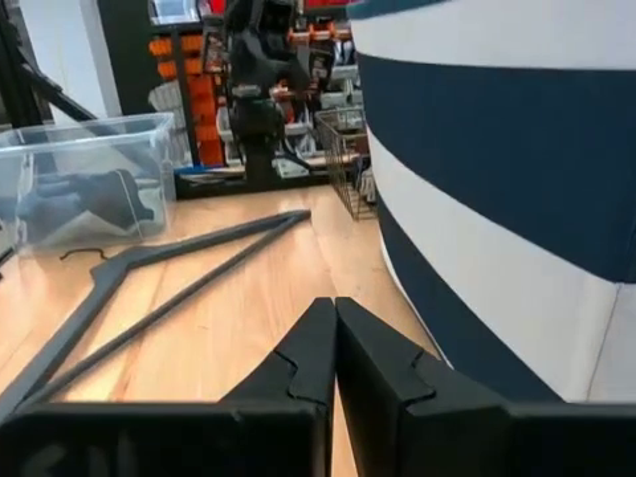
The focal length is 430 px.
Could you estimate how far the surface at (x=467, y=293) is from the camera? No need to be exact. 225 millimetres
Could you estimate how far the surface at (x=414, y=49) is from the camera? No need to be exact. 226 millimetres
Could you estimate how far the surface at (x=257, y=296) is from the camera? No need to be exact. 429 millimetres
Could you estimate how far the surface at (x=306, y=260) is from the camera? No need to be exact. 493 millimetres
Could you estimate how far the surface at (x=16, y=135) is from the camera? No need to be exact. 623 millimetres
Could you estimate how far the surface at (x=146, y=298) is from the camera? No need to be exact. 434 millimetres
